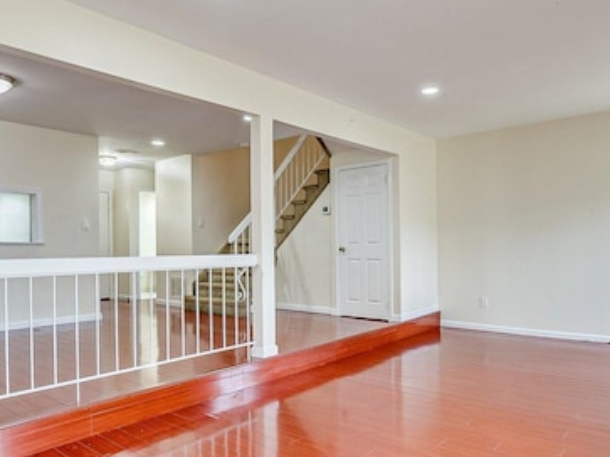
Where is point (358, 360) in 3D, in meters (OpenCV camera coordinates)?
(0.55, 1.33, 4.76)

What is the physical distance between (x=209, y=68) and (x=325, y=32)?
957 millimetres

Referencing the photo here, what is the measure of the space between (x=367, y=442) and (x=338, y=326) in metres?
2.89

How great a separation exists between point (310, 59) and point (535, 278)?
387cm

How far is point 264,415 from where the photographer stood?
3233mm

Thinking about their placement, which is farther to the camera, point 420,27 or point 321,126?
point 321,126

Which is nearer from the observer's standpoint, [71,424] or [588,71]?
[71,424]

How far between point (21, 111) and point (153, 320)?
9.59 feet

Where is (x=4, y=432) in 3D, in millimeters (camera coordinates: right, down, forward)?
(-1600, 1096, 2617)

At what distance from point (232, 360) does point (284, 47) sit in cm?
256

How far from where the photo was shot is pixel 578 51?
3.65 m

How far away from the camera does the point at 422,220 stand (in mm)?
6371

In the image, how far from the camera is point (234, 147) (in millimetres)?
7716

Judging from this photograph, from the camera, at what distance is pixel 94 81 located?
4.48m

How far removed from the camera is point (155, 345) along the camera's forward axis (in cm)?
479

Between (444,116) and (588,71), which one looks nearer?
(588,71)

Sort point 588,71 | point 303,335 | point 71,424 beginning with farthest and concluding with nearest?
point 303,335
point 588,71
point 71,424

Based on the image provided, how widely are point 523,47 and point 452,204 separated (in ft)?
10.2

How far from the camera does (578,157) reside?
5480mm

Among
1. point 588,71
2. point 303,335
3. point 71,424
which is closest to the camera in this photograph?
point 71,424

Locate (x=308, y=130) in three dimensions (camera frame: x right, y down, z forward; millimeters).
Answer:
(47, -944, 4707)

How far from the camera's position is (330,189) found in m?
6.74

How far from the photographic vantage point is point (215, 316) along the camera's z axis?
269 inches
